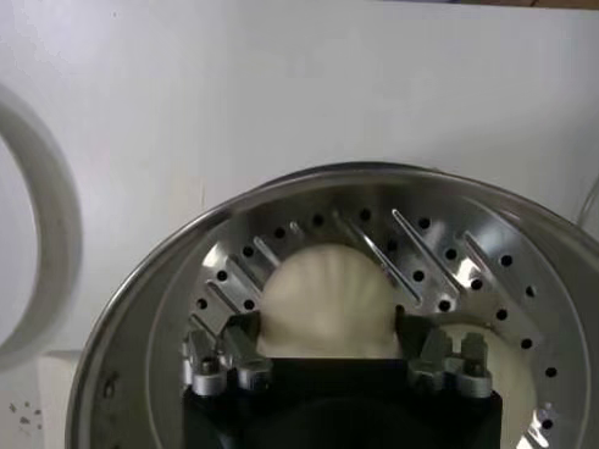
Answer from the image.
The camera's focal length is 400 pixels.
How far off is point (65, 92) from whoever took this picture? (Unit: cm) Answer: approximately 38.6 cm
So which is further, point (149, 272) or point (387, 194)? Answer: point (387, 194)
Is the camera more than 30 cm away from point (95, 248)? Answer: yep
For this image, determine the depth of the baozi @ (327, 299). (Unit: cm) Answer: approximately 21.6 cm
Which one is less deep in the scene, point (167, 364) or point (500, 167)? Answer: point (167, 364)
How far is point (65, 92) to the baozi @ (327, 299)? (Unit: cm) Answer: approximately 33.8 cm
